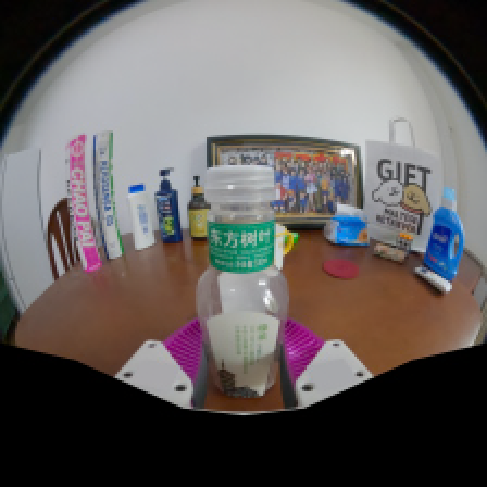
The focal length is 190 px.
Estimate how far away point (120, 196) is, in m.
0.683
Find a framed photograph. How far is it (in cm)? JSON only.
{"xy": [311, 177], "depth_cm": 63.8}
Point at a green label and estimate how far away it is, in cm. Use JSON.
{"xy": [240, 248], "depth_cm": 9.4}
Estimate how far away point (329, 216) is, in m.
0.665
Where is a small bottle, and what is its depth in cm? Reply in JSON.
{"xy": [198, 209], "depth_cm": 55.7}
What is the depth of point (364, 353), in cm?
17.5
